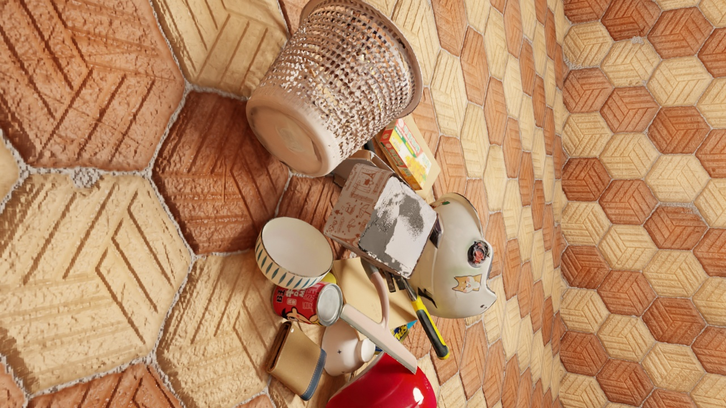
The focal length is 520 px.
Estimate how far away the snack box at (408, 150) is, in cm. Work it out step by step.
Edge pixels: (386, 127), (424, 184)
True size across the view ≈ 14.4 cm
Apparent size = sqrt((424 - 386)^2 + (184 - 127)^2) = 69 px
Distance = focal length * true size / apparent size = 520 * 14.4 / 69 = 108.5 cm
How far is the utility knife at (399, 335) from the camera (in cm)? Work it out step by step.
Edge pixels: (378, 353), (414, 320)
True size across the view ≈ 10.8 cm
Apparent size = sqrt((414 - 378)^2 + (353 - 320)^2) = 49 px
Distance = focal length * true size / apparent size = 520 * 10.8 / 49 = 114.6 cm
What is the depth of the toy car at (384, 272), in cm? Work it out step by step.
Edge pixels: (383, 221), (393, 278)
True size across the view ≈ 11.7 cm
Apparent size = sqrt((393 - 383)^2 + (278 - 221)^2) = 58 px
Distance = focal length * true size / apparent size = 520 * 11.7 / 58 = 104.9 cm
